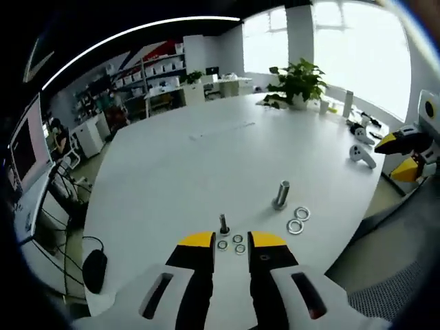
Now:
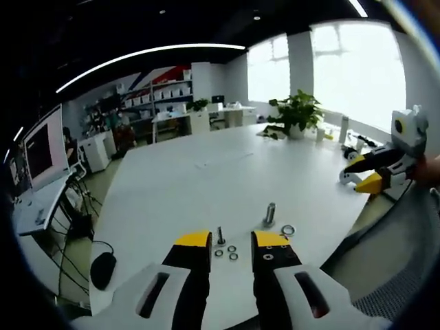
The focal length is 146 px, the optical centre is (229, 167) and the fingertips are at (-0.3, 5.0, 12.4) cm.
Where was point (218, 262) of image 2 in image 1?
[221, 255]
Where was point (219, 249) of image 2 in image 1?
[223, 239]
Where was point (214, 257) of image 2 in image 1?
[217, 251]
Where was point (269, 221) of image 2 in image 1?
[281, 202]
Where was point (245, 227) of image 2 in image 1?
[252, 211]
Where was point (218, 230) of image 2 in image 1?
[222, 218]
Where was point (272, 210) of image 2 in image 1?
[285, 190]
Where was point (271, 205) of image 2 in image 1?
[284, 183]
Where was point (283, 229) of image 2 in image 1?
[296, 212]
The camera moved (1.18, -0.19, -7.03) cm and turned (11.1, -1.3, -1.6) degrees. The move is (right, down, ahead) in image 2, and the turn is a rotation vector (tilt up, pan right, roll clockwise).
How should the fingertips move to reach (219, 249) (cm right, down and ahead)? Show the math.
Same point in image 1: (223, 239)
Lens distortion: too large to triangulate
Depth by eye ~ 28.9 cm
Right of the camera ~ -2.2 cm
Down from the camera ~ 18.2 cm
From the fingertips = (right, down, depth) - fingertips = (-2.2, 18.2, 28.9) - (-0.3, 5.0, 12.4) = (-1.9, 13.2, 16.5) cm
Between the fingers? no
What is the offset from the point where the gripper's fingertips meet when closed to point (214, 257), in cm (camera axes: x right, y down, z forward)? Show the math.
Same point in image 1: (217, 251)
Lens distortion: too large to triangulate
Depth by eye ~ 27.0 cm
Right of the camera ~ -3.3 cm
Down from the camera ~ 19.4 cm
From the fingertips = (right, down, depth) - fingertips = (-3.3, 19.4, 27.0) - (-0.3, 5.0, 12.4) = (-3.0, 14.4, 14.6) cm
Between the fingers? no
